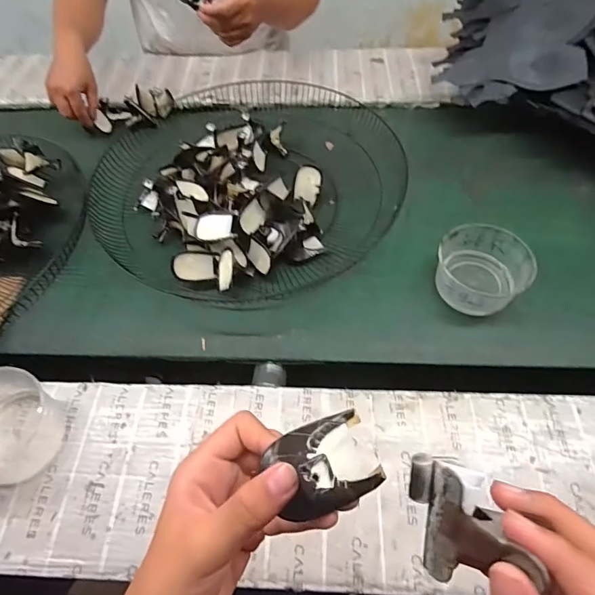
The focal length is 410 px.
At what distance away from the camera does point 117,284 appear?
589 mm

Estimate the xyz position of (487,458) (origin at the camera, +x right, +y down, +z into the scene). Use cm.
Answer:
(20.6, 17.4, 44.3)

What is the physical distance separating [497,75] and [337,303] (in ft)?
1.612

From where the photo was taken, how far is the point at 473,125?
2.601ft

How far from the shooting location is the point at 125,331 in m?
0.557

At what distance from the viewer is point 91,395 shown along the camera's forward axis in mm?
502

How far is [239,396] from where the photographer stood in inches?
19.20

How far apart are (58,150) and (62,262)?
281mm

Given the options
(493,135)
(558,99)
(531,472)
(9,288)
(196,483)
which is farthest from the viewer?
(493,135)

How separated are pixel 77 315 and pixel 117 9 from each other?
81.2 centimetres

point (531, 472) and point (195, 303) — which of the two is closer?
point (531, 472)

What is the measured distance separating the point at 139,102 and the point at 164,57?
206mm

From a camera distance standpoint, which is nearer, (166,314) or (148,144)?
(166,314)

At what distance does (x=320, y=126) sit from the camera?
2.594 ft

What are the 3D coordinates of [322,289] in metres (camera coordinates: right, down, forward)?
(0.036, -0.011, 0.591)

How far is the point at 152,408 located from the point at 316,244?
12.59 inches

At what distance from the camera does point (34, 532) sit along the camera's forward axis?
0.420 m

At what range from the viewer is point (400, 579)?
388 mm

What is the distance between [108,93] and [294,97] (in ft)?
1.265

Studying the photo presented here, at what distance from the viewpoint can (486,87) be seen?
699 millimetres

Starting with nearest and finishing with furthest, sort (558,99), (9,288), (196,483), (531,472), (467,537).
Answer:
(467,537)
(196,483)
(531,472)
(9,288)
(558,99)

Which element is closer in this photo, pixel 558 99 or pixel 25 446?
pixel 25 446

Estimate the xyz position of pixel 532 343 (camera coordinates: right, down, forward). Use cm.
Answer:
(30.5, 5.9, 53.1)
